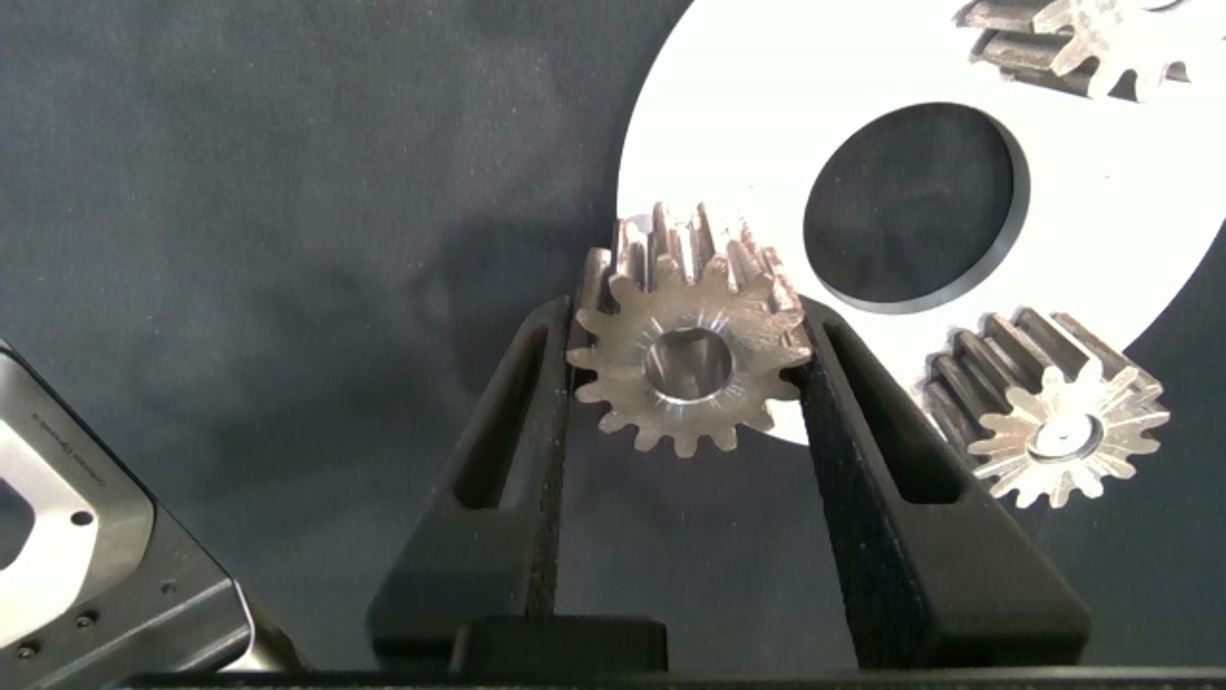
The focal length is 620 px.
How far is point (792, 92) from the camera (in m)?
0.134
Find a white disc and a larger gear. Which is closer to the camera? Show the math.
White disc: pixel (780, 73), depth ≈ 13.2 cm
Larger gear: pixel (686, 303), depth ≈ 9.9 cm
Depths: 9.9 < 13.2
Closer: larger gear
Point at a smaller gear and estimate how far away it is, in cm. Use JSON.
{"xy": [1044, 405], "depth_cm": 13.5}
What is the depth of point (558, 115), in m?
0.145
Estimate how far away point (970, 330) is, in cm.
15.8
